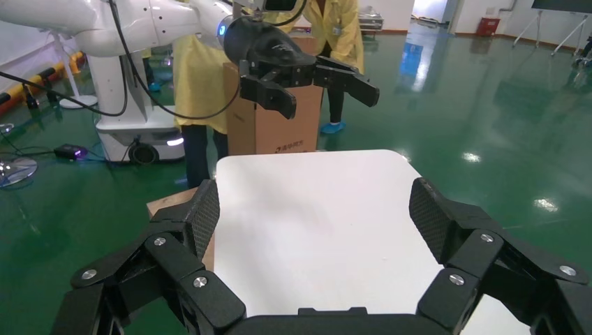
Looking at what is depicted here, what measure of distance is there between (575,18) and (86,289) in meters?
6.870

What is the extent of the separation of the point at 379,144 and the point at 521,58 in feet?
12.734

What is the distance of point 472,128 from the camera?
8.925 feet

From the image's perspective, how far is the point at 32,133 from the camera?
2406mm

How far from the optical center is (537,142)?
2535 mm

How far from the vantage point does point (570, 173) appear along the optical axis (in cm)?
215.4

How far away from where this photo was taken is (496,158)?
231.0cm

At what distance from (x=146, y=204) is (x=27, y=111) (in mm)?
2109

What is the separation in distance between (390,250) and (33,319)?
1.361 meters

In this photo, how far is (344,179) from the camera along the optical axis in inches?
32.44

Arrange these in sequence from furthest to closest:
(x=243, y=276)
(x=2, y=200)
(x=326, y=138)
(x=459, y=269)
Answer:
(x=326, y=138)
(x=2, y=200)
(x=243, y=276)
(x=459, y=269)

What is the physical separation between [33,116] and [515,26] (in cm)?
749.2

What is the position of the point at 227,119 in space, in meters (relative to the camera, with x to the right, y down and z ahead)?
(-0.350, -0.257, 1.525)

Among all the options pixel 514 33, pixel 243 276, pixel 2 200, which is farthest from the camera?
pixel 514 33

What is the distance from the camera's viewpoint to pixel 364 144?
2475mm

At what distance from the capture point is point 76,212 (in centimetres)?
163.3

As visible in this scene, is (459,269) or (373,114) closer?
(459,269)

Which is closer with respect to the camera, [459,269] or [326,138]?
[459,269]

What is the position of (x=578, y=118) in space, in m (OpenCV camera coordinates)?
(2.721, -0.511, 2.926)

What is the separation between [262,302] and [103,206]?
1.546 meters

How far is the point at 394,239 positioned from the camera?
0.641 meters

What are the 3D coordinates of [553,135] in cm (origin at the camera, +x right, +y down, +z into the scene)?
(223.5, -31.4, 263.2)
